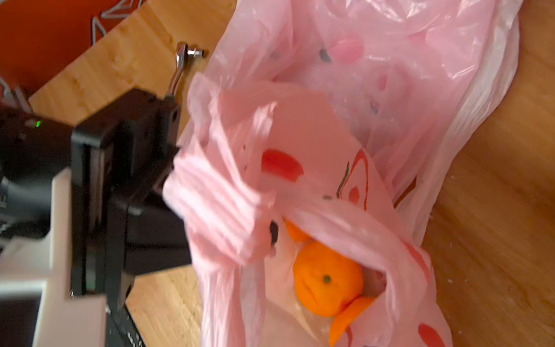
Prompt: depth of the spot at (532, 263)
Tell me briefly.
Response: Along the camera's viewing axis, the spot at (532, 263) is 36.2 cm out.

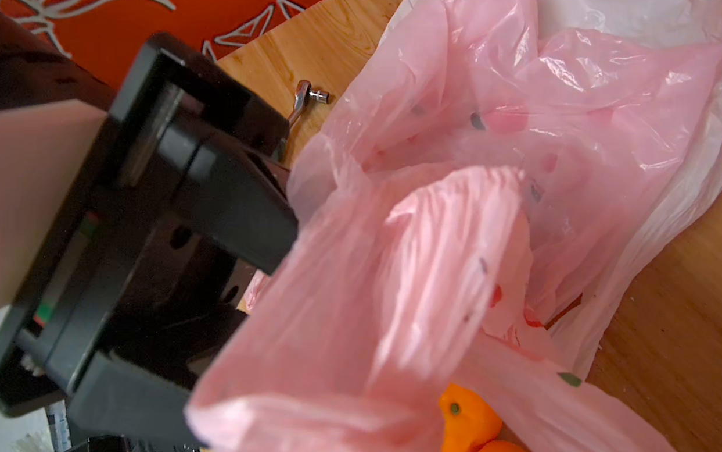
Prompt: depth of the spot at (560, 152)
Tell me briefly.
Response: Along the camera's viewing axis, the spot at (560, 152) is 39.5 cm out.

